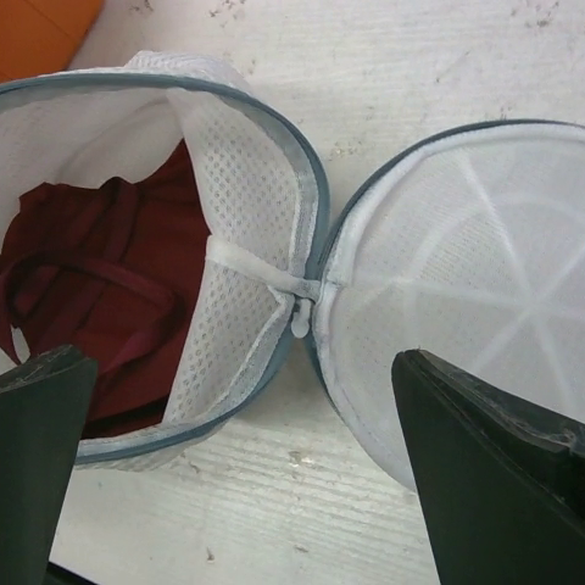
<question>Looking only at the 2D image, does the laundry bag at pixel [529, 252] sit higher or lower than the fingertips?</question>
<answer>higher</answer>
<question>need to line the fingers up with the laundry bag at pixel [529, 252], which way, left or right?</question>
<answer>right</answer>
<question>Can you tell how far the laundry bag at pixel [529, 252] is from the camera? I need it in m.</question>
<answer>0.200 m</answer>
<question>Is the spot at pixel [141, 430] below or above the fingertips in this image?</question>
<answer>below</answer>
